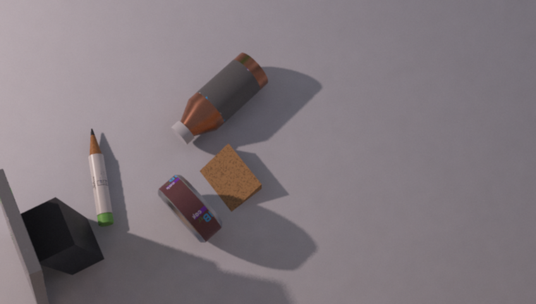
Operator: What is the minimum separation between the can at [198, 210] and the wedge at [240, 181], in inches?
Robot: 0.9
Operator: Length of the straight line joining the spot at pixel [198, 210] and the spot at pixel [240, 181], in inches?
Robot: 3.7
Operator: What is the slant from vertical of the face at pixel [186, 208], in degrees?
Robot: 80
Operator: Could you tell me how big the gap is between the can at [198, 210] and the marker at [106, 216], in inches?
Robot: 2.7
